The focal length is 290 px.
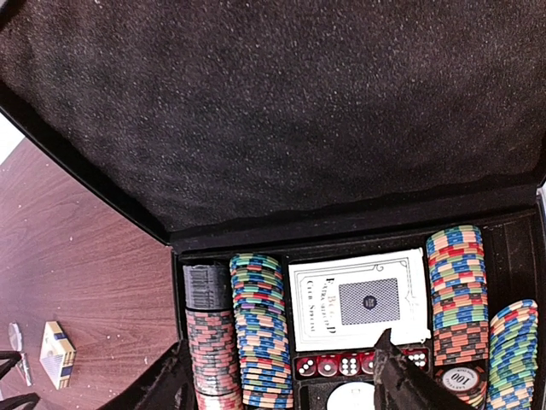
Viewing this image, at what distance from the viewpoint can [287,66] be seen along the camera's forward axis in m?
0.108

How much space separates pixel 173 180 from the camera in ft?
0.575

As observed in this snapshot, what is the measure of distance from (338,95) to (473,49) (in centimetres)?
6.6

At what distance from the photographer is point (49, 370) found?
312mm

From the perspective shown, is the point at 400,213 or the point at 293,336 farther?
the point at 293,336

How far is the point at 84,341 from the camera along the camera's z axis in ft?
0.987

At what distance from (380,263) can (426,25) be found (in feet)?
0.472

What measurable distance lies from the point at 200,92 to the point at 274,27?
0.045 m

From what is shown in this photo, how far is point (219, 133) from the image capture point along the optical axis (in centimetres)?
14.1

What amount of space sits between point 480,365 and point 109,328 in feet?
1.234

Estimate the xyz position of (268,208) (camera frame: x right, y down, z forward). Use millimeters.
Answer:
(-6, 4, 198)

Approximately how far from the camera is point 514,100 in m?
0.109

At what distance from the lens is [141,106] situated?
0.407 feet

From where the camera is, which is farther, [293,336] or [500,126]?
[293,336]

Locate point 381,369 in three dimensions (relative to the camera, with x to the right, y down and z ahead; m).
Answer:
(0.034, 0.055, 0.080)

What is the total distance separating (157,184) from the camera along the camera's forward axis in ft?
0.587

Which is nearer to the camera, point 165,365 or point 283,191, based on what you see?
point 165,365

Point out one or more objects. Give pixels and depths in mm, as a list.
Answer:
- white round button (354, 397): 183 mm
- card deck (358, 299): 180 mm
